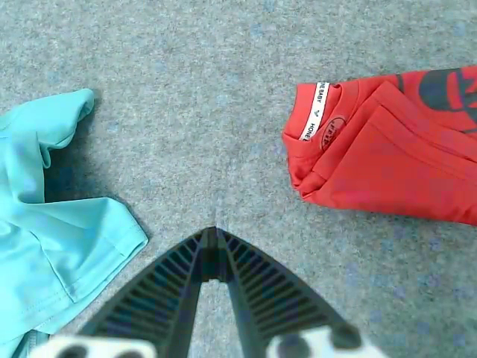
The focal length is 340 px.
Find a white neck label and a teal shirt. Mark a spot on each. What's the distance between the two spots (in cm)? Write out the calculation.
White neck label: at (314, 111), depth ≈ 27.7 cm
Teal shirt: at (51, 224), depth ≈ 27.5 cm
Gap in the image plane ≈ 23.3 cm
Depth gap = 27.7 - 27.5 = 0.2 cm
Distance = sqrt(gap in the image plane^2 + depth gap^2) = sqrt(23.3^2 + 0.2^2) = 23.3 cm
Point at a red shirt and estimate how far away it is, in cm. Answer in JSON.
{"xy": [387, 168], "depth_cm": 26.7}
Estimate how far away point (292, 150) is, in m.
0.274
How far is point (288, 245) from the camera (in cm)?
29.3
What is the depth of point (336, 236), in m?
0.289
